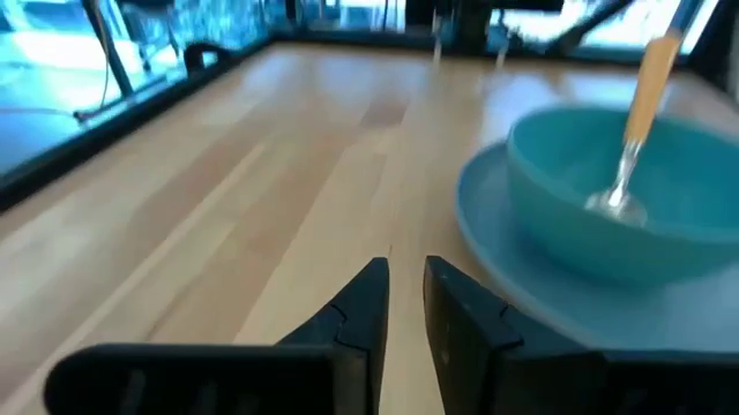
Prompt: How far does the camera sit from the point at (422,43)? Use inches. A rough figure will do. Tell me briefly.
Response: The distance from the camera to the point at (422,43) is 26 in.

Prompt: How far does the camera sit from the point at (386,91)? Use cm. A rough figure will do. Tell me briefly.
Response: The point at (386,91) sits 52 cm from the camera.

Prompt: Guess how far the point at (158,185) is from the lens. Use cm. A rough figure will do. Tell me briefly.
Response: The point at (158,185) sits 34 cm from the camera.

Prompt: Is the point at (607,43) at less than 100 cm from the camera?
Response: yep

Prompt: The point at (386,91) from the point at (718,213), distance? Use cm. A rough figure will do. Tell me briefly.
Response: The Euclidean distance from the point at (386,91) to the point at (718,213) measures 38 cm.

